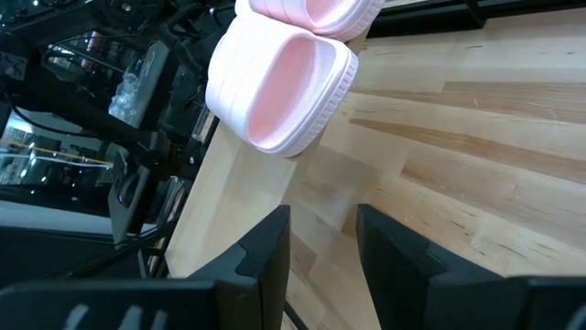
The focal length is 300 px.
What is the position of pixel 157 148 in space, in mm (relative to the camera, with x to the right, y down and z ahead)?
(-316, -40, 661)

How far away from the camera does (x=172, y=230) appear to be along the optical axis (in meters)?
0.773

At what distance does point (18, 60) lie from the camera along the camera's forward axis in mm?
468

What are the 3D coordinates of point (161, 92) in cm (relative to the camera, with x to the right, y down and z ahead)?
(-47.3, -25.5, 102.2)

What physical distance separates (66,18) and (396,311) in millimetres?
610

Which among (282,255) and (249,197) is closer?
(282,255)

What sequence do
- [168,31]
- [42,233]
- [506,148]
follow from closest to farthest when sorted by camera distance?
[506,148], [168,31], [42,233]

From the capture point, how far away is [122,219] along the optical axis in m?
1.120

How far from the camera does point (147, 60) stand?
119.5 centimetres

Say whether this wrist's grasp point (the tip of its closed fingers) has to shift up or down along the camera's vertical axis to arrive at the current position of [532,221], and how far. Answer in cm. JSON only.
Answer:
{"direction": "down", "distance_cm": 2.5}

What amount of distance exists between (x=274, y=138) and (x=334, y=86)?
6.3cm

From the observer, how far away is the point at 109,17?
18.61 inches

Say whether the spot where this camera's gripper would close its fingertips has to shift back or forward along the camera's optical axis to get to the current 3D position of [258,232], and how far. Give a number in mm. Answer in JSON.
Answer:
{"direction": "back", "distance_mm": 29}

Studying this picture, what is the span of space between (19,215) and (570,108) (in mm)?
4181

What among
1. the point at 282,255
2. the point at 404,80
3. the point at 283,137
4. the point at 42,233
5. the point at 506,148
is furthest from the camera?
the point at 42,233

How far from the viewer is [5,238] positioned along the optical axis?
273.5 cm

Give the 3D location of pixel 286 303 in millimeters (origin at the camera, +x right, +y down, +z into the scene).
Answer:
(-17, 191, 411)

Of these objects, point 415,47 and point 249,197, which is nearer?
point 249,197

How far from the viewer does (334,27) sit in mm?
207

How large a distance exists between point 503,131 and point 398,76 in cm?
15.0

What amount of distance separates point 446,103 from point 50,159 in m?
4.153

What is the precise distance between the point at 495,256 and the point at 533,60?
0.175 metres

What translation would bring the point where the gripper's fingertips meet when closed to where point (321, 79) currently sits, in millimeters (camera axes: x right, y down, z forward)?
(4, -74, 80)

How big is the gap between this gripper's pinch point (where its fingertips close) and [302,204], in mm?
341

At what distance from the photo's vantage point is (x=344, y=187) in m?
0.392

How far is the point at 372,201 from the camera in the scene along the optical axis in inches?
13.85

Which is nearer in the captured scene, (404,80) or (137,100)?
(404,80)
